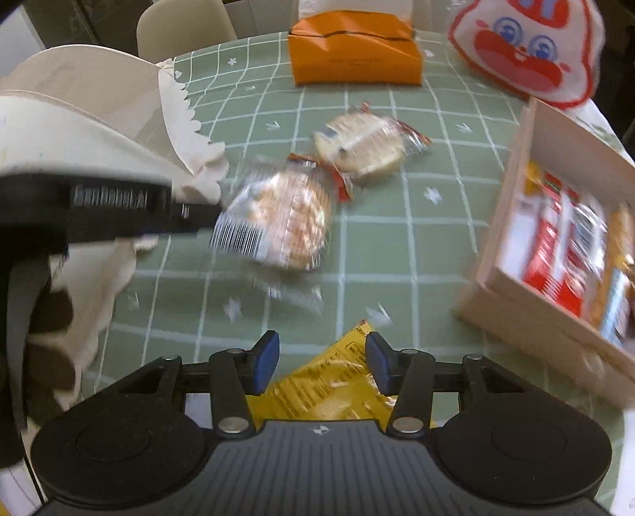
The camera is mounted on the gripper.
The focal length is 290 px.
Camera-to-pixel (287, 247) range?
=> The range from the camera to pixel (287, 247) is 17.2 cm.
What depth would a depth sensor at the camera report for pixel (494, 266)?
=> Measured from the camera, pixel (494, 266) is 12.5 cm away.
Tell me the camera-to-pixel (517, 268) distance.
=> From the viewpoint of this photo, pixel (517, 268) is 18.2 cm away.
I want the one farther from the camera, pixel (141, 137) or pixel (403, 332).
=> Comparing pixel (403, 332) and pixel (141, 137), the more distant object is pixel (141, 137).
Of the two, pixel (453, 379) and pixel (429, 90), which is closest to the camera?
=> In the depth comparison of pixel (453, 379) and pixel (429, 90), the closer one is pixel (453, 379).
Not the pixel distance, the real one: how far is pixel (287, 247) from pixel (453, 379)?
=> Pixel (453, 379) lies at a distance from pixel (287, 247) of about 11.8 cm.
